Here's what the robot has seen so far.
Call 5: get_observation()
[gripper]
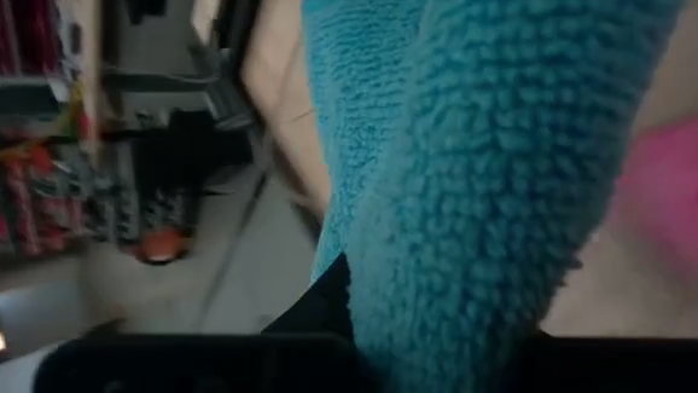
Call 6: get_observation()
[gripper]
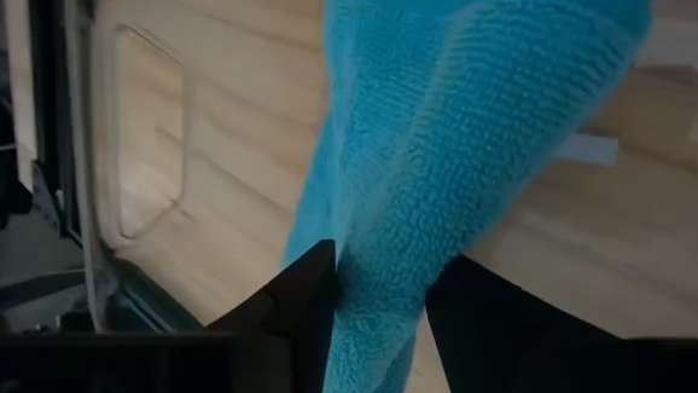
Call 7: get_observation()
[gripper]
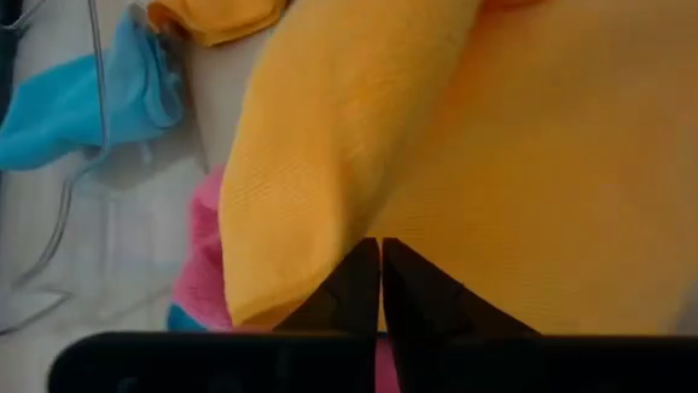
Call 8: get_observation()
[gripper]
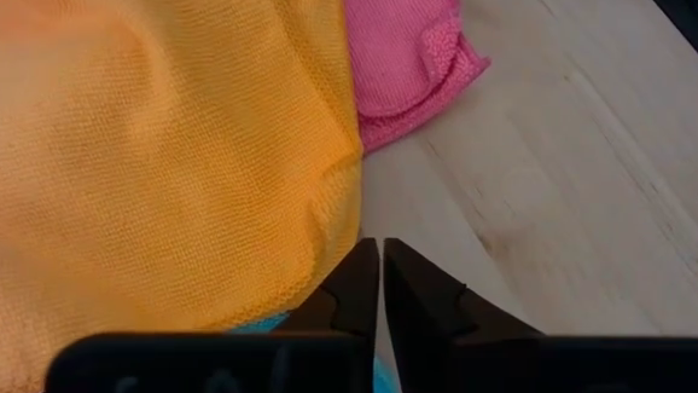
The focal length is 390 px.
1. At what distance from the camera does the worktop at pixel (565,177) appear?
0.19 meters
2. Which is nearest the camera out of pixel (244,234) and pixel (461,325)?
pixel (461,325)
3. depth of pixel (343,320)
0.06 meters
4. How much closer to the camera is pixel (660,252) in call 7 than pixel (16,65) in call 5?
2.76 meters
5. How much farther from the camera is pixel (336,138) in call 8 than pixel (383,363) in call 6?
0.06 meters
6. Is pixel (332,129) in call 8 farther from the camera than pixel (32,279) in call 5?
no
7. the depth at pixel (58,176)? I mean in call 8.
0.13 meters
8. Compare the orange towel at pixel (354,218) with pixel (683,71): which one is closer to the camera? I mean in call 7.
the orange towel at pixel (354,218)
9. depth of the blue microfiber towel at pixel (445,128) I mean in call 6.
0.08 meters
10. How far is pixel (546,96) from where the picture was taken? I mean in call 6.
0.08 meters
